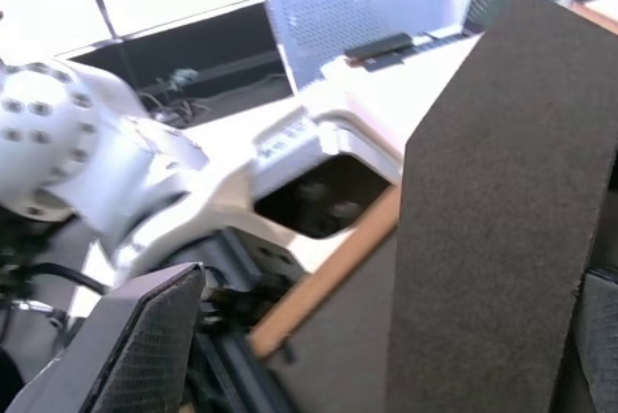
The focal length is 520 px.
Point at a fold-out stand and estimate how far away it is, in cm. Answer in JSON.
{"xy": [506, 253], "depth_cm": 9.8}
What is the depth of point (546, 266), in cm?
9.6
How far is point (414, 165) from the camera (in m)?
0.107
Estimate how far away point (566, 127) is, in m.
0.101
